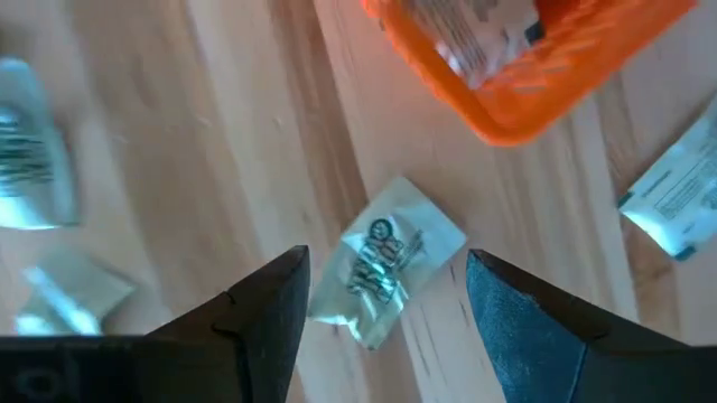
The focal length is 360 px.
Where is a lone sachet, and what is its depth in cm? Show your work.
Position in the image: (381, 274)
Edges: (333, 324), (433, 203)
Span in pixels = sqrt((433 - 333)**2 + (324 - 203)**2) = 157 px
True span ~ 6.0 cm
Distance from the camera = focal length * true span / span in pixels = 360 * 6.0 / 157 = 13.8 cm
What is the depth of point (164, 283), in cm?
14.0
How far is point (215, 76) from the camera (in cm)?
13.1
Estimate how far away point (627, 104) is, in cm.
12.7
